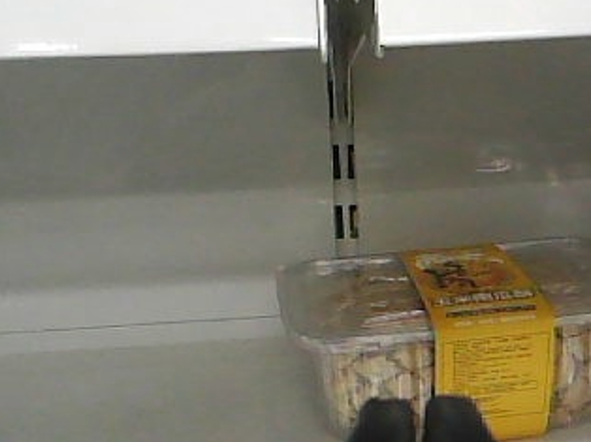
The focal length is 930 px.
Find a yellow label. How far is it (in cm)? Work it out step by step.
Position in the image: (488, 311)
Opposite edges: (435, 352), (554, 323)
Size in pixels = sqrt((554 - 435)^2 + (352 - 323)^2) = 122 px
True size: about 7.3 cm
Depth = focal length * true size / size in pixels = 930 * 7.3 / 122 = 55.6 cm
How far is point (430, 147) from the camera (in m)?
0.731
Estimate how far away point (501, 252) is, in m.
0.656
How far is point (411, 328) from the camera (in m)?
0.546
